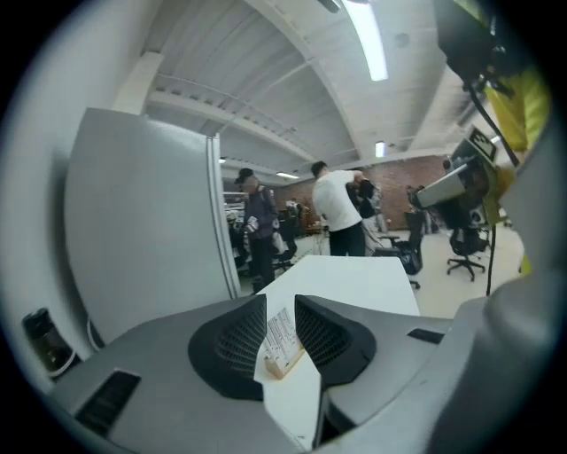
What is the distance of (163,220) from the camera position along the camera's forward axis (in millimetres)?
335

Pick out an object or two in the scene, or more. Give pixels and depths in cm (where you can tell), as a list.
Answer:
- wooden holder (286, 364)
- card (280, 331): 23.5 cm

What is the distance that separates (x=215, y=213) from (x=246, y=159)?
4.079 metres

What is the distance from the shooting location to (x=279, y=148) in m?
3.495

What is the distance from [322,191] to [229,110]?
215.5cm

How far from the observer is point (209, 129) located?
2.122 metres

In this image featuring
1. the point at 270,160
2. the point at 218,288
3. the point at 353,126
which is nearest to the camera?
the point at 218,288

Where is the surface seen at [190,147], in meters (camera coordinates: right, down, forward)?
(-0.362, -0.311, 0.411)

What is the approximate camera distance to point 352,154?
13.015 feet

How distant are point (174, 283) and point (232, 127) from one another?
3.021m

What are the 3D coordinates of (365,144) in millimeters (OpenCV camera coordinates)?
(2516, -2574, 3345)

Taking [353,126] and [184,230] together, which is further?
[353,126]

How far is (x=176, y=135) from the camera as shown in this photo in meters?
0.357

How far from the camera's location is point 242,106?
174.6 centimetres

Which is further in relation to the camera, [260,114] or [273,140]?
[273,140]

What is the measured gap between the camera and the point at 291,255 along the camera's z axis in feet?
7.379

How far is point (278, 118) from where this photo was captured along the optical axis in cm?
222.9

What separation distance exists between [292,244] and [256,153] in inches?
118.30
